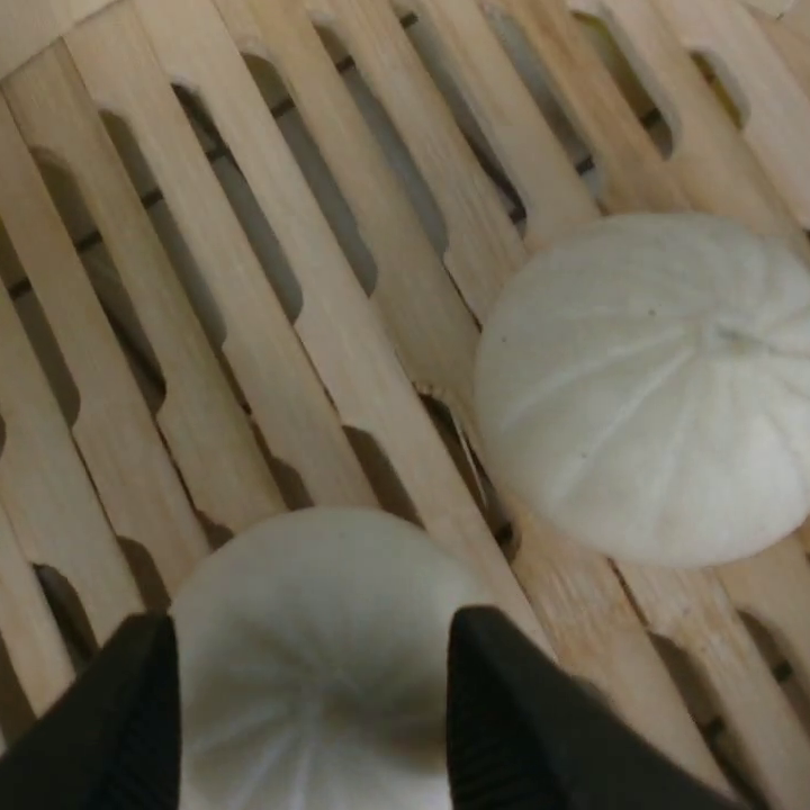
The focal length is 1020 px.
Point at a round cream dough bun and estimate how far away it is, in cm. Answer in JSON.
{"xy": [669, 369], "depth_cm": 13.4}
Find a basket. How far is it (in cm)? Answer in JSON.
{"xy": [105, 245], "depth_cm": 18.7}
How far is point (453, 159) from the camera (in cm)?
18.5
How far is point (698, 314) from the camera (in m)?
0.134
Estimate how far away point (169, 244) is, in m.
0.191
